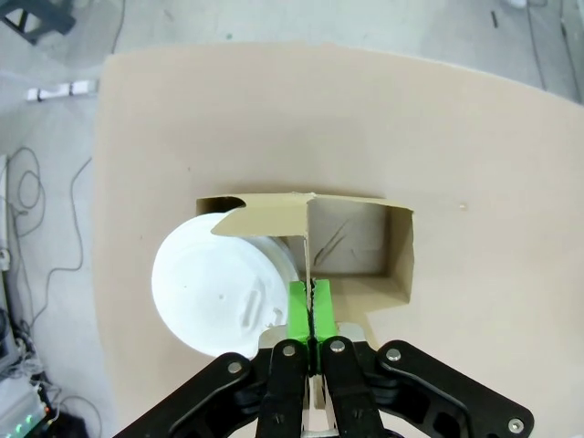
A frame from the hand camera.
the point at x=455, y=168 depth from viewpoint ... 13.5 inches
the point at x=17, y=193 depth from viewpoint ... 51.4 inches
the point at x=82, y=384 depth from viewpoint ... 54.4 inches
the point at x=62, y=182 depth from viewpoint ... 50.5 inches
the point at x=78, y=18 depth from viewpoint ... 47.8 inches
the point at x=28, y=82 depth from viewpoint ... 49.4 inches
